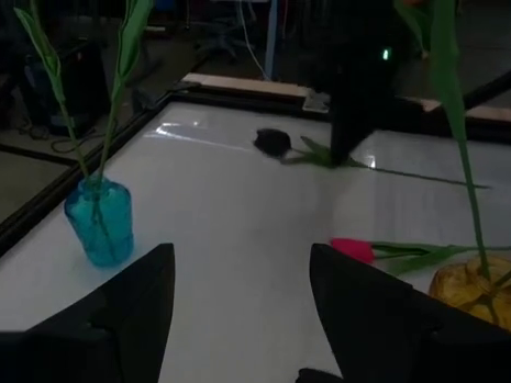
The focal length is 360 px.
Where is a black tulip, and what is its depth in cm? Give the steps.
Pixel: (271, 142)
Opposite edges: (256, 137), (291, 148)
Size in pixels = sqrt((291 - 256)**2 + (148 - 137)**2) = 37 px
Real size ~ 6.6 cm
Depth = focal length * real size / size in pixels = 360 * 6.6 / 37 = 64.2 cm
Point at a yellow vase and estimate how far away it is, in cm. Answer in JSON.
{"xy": [459, 285], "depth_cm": 27.1}
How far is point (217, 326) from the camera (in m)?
0.350
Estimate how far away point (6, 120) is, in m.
2.724
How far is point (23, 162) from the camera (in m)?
2.242
